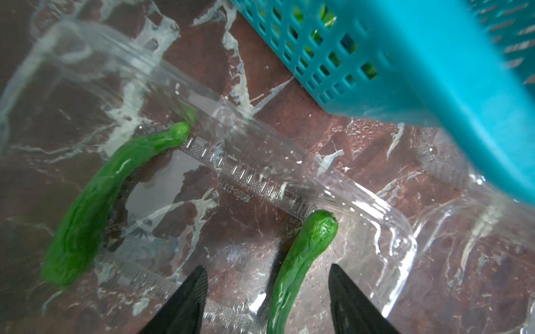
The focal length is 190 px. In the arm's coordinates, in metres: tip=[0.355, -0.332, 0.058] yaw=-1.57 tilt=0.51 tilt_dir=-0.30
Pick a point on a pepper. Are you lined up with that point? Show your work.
Pepper: pixel (71, 252)
Spot straight below the gripper: (258, 243)
Error right in the image ~ -0.105 m
Error up in the image ~ 0.007 m, after correcting for the viewing angle (in raw pixels, the point is below the landing spot)
Image right, in the arm's axes = (cos(yaw), sin(yaw)) = (cos(-1.57), sin(-1.57)) = (0.001, -1.000)
Image up, in the arm's axes = (-sin(yaw), cos(yaw)) = (1.000, 0.001)
Move = error right * image right + error up * image up = -0.105 * (0.001, -1.000) + 0.007 * (1.000, 0.001) = (0.007, 0.105) m
Goal = tip + move = (0.355, -0.332) + (0.007, 0.105) = (0.362, -0.227) m
Length of the move = sqrt(0.007**2 + 0.105**2) = 0.105 m
Lined up (within 0.02 m)? 0.105 >= 0.02, so no
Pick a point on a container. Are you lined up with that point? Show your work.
Container: pixel (214, 206)
Spot straight below the gripper: (258, 243)
Error right in the image ~ -0.031 m
Error up in the image ~ 0.025 m
Image right, in the arm's axes = (cos(yaw), sin(yaw)) = (cos(-1.57), sin(-1.57)) = (0.001, -1.000)
Image up, in the arm's axes = (-sin(yaw), cos(yaw)) = (1.000, 0.001)
Move = error right * image right + error up * image up = -0.031 * (0.001, -1.000) + 0.025 * (1.000, 0.001) = (0.025, 0.031) m
Goal = tip + move = (0.355, -0.332) + (0.025, 0.031) = (0.380, -0.301) m
Length of the move = sqrt(0.025**2 + 0.031**2) = 0.040 m
Lined up (within 0.02 m)? 0.040 >= 0.02, so no
